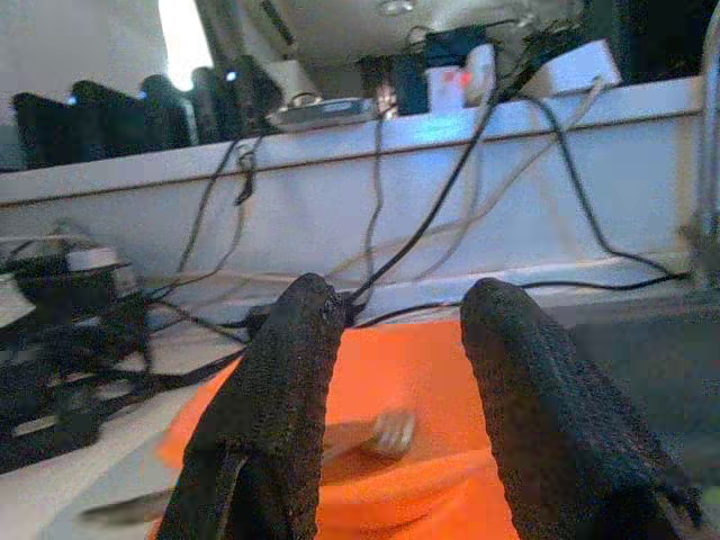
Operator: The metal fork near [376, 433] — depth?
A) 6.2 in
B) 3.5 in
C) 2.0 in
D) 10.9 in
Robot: D
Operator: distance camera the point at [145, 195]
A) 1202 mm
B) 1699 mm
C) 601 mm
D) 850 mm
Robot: C
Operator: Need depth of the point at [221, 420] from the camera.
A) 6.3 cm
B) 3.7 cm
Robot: A
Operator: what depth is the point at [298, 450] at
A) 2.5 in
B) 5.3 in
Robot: A
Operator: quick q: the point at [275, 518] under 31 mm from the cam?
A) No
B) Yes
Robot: A
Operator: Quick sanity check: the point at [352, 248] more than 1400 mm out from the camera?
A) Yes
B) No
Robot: B
